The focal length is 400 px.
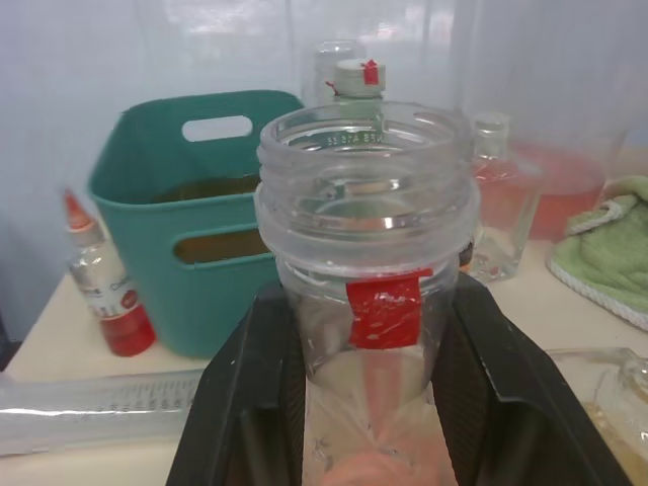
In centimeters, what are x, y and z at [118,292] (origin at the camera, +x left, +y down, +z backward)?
(15.2, 3.7, -29.3)

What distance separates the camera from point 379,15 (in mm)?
553

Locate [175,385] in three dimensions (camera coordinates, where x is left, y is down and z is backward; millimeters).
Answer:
(95, 91, -253)

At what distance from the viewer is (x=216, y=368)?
6.3 cm

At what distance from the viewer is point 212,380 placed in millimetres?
61

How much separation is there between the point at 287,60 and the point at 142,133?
0.925ft

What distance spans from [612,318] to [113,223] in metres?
0.396

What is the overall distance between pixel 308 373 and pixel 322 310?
0.053 feet

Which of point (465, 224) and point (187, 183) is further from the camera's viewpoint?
point (187, 183)

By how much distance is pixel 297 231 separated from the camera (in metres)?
0.064

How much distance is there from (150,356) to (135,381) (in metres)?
0.057

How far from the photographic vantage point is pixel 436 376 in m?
0.077

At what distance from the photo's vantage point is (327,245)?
62mm

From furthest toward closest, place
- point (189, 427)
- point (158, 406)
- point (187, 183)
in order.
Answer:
point (187, 183), point (158, 406), point (189, 427)

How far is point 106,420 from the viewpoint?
244 millimetres

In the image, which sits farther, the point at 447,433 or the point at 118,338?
the point at 118,338

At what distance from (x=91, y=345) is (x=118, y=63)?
0.424 metres

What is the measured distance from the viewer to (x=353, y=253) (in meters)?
0.061

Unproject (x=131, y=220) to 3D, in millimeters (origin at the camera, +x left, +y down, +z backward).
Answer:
(111, -12, -227)

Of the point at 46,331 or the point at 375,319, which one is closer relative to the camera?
the point at 375,319

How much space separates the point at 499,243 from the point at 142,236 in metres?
0.313

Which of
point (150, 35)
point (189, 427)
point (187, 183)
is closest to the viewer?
point (189, 427)

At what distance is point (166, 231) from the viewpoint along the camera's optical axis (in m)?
0.232
